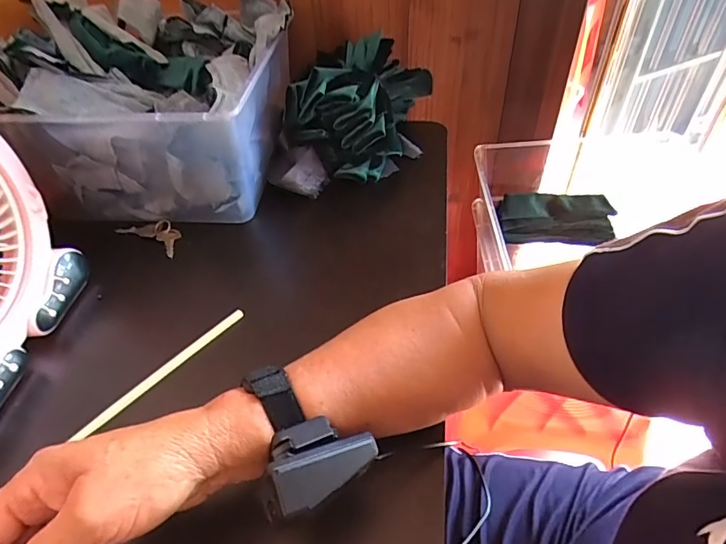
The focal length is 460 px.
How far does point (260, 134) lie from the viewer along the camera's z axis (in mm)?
529

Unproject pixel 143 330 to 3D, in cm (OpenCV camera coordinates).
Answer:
(-25.0, 6.6, 52.8)

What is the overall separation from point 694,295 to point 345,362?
0.193 meters

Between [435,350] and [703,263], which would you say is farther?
[435,350]

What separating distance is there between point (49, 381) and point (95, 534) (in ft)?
0.865

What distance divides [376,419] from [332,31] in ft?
1.807

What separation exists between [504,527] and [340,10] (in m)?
0.665

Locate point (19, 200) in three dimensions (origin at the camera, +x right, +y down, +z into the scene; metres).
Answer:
(-0.301, -0.063, 0.407)

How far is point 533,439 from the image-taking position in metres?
0.668

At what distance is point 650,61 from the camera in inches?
27.21

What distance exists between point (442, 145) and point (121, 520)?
1.830 feet

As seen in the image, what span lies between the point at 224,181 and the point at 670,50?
69.2 centimetres

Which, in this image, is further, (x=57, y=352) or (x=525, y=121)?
(x=525, y=121)

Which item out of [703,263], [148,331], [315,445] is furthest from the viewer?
[148,331]

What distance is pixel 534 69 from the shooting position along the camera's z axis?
865 millimetres

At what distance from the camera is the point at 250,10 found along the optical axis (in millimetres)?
595

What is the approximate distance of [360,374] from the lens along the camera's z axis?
0.293m

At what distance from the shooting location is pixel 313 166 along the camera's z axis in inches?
22.04

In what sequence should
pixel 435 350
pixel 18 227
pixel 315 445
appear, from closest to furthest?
pixel 315 445, pixel 435 350, pixel 18 227

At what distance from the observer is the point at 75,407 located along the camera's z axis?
516mm

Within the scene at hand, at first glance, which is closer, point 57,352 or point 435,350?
point 435,350

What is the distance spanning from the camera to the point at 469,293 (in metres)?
0.329

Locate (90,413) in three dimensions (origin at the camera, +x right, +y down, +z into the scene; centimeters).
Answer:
(-30.5, 15.9, 52.0)
